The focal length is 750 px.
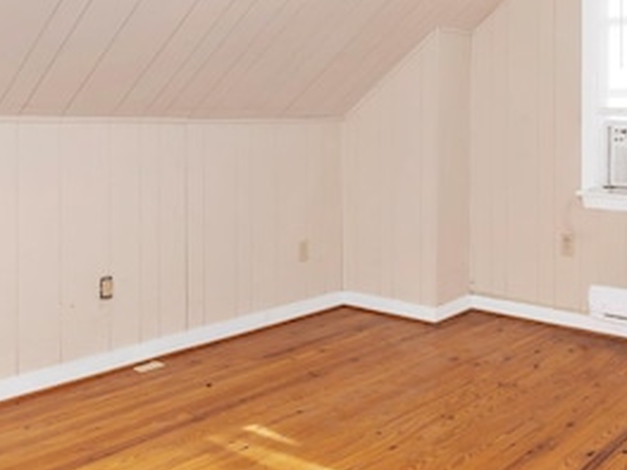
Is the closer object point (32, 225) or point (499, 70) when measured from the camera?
point (32, 225)

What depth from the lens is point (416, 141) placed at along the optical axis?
4503 millimetres

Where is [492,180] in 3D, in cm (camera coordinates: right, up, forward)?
(112, 35, 460)

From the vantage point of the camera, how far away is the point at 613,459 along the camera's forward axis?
9.07ft

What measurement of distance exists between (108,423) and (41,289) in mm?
731

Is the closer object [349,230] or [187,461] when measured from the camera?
[187,461]

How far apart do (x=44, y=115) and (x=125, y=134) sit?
42 cm

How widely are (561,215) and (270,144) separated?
176 centimetres

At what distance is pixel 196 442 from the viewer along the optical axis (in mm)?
3073

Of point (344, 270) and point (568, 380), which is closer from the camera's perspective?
point (568, 380)

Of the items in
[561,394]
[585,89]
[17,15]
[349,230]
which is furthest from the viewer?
[349,230]

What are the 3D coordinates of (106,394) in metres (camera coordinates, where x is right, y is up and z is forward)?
(-0.90, -0.68, 3.61)

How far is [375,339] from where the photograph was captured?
169 inches

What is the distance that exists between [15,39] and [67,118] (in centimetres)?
66

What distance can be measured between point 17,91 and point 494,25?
8.86 ft

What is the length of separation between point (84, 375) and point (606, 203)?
2.83 meters

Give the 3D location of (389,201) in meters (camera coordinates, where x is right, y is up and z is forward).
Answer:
(0.49, 0.22, 4.69)

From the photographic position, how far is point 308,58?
402cm

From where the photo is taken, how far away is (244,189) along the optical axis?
439 centimetres

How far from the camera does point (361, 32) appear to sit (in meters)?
4.00

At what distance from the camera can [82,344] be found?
3.81 m

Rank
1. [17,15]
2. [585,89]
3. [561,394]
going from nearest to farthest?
[17,15], [561,394], [585,89]

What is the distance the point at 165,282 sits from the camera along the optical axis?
4.09 metres
